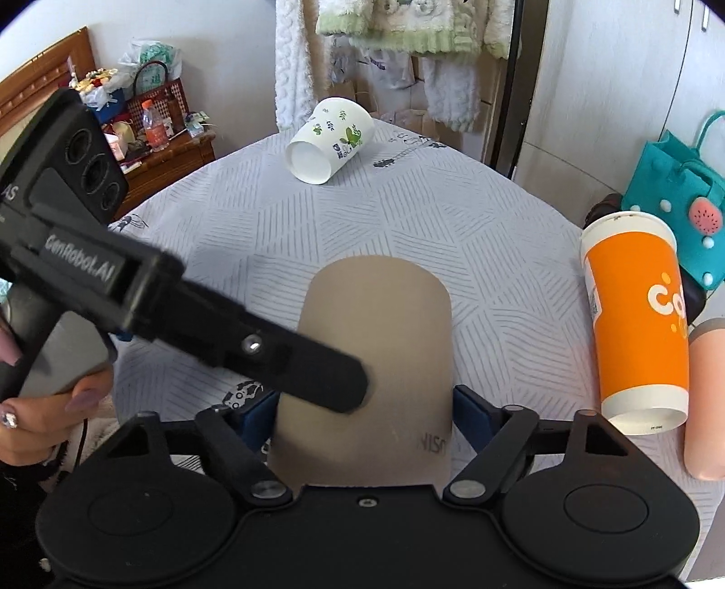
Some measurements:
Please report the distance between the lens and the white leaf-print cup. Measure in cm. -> 27.0cm
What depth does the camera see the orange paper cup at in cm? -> 14.5cm
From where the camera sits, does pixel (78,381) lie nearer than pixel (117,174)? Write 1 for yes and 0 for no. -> 1
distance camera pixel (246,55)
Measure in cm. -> 98.2cm
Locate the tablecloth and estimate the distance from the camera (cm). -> (408,217), 27.2cm
